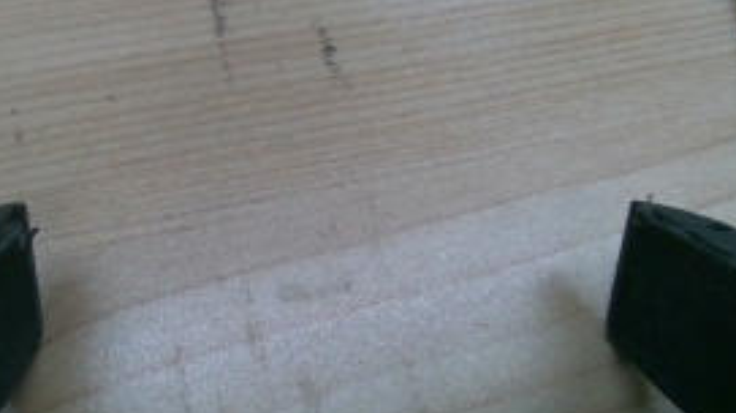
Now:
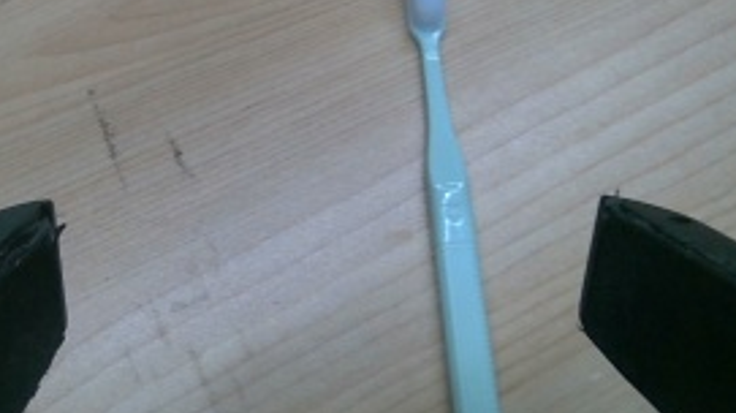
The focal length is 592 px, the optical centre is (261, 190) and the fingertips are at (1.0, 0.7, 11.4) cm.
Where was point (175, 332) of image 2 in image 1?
[278, 340]
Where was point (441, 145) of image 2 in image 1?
out of view
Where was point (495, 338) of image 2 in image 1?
out of view
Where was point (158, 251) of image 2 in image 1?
[272, 190]
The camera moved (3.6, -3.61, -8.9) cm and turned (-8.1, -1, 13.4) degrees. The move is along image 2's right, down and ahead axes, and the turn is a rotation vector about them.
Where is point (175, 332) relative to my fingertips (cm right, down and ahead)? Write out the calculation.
In image 1: (278, 340)
Lens distortion: small
Without the rotation = (278, 340) rotated by (8.1, 1, -13.4) degrees = (312, 245)
Disparity in x = 312 - 175 = 137 px
Pixels from centre = 312 - 261 = 51 px
Depth = (focal length · move right - pixels from centre · move ahead) / disparity = (592 · 3.6 - 51 · (-8.9)) / 137 = (2131.2 - (-453.9)) / 137 = 2585.1 / 137 = 18.9 cm
Right of the camera = (x - centre x) · depth / focal length = (175 - 261) · 18.9 / 592 = -2.7 cm
Down from the camera = (y - centre y) · depth / focal length = (332 - 190) · 18.9 / 592 = 4.5 cm
Offset = (right, down, depth) - fingertips = (-2.7, 4.5, 18.9) - (1.0, 0.7, 11.4) = (-3.7, 3.8, 7.5) cm
If I closed now, would that point be between the fingertips? no
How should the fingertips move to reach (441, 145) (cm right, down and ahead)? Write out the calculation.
In image 1: out of view, so can't triangulate
Estimated depth ≈ 19.1 cm
Right of the camera = (x - centre x) · depth / focal length = (441 - 261) · 19.1 / 592 = 5.8 cm
Down from the camera = (y - centre y) · depth / focal length = (145 - 190) · 19.1 / 592 = -1.5 cm
Offset = (right, down, depth) - fingertips = (5.8, -1.5, 19.1) - (1.0, 0.7, 11.4) = (4.8, -2.2, 7.7) cm
If I closed now, would that point be between the fingertips? no
